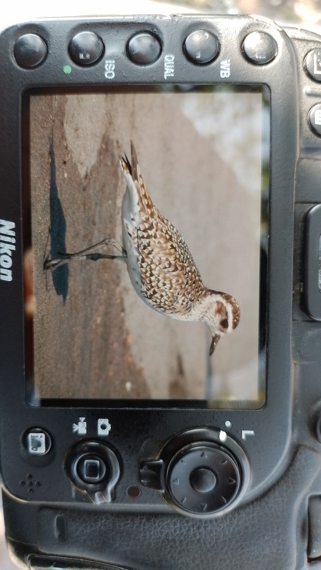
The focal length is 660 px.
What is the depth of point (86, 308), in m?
0.145
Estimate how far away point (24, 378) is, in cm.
14.6
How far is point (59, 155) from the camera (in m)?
0.142
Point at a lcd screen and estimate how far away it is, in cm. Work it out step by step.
Location: (100, 288)
Edge pixels: (135, 406), (153, 87)
Size in pixels = √((153 − 135)² + (406 − 87)²) = 320 px
Physical size ≈ 7.0 cm
Distance = focal length × physical size ÷ size in pixels = 660 × 7.0 ÷ 320 = 14.4 cm
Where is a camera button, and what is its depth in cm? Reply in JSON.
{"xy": [259, 47], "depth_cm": 13.9}
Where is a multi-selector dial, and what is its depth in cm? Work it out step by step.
Location: (198, 471)
Edge pixels: (140, 473), (247, 469)
Size in pixels = √((247 − 140)² + (473 − 469)²) = 107 px
Physical size ≈ 2.3 cm
Distance = focal length × physical size ÷ size in pixels = 660 × 2.3 ÷ 107 = 14.2 cm
